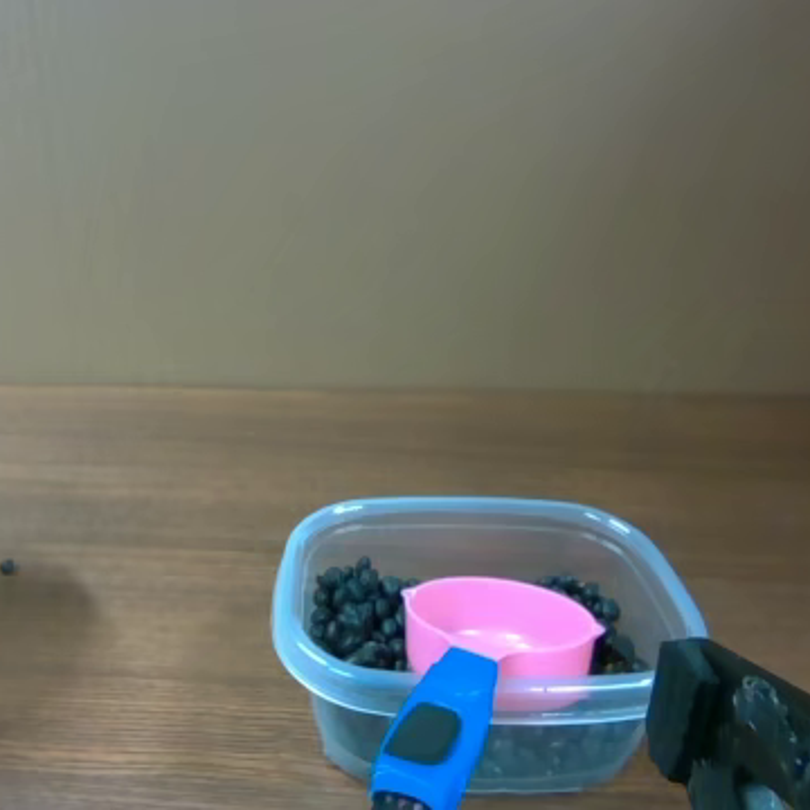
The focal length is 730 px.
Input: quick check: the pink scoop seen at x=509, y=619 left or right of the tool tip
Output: right
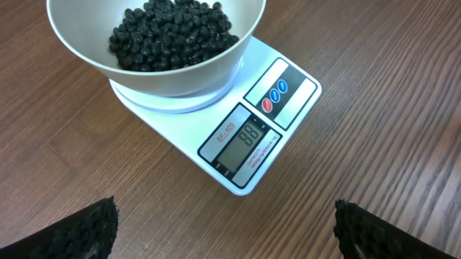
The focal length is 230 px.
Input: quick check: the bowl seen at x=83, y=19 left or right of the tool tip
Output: left
